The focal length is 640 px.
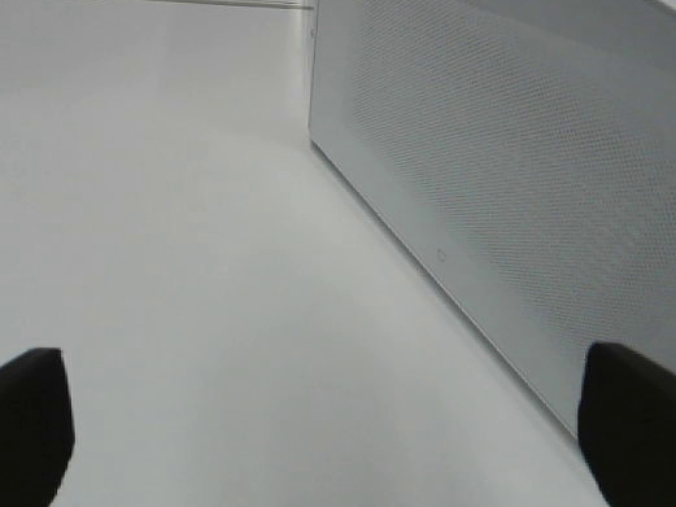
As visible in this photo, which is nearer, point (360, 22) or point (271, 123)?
point (360, 22)

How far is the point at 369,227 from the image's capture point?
18.35 inches

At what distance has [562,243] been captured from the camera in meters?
0.31

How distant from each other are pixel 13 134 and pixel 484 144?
1.245 ft

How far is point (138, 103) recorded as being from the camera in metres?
0.54

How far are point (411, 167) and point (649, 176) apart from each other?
0.17 m

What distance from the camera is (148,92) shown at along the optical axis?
55.1cm

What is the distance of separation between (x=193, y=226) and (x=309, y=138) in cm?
12.9

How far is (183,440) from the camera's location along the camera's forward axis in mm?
360

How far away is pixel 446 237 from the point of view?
0.40 meters

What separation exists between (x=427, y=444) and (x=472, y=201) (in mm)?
139

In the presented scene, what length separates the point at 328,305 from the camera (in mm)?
421

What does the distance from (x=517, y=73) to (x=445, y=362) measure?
0.18m

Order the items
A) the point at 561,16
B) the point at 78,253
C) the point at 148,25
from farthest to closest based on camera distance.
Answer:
1. the point at 148,25
2. the point at 78,253
3. the point at 561,16

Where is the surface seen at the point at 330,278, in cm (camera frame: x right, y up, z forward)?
(-0.5, -1.7, 43.6)

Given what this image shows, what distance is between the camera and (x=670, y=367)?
28.3 cm

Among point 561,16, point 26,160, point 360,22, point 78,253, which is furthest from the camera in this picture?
point 26,160

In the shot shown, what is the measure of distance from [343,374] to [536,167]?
168 mm

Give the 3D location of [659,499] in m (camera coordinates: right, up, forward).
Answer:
(0.049, -0.037, 0.100)

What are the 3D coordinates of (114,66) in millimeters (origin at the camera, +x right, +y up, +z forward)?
(-201, 169, 571)

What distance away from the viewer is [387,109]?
40.1 centimetres

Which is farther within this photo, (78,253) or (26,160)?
(26,160)

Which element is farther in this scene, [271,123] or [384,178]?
[271,123]
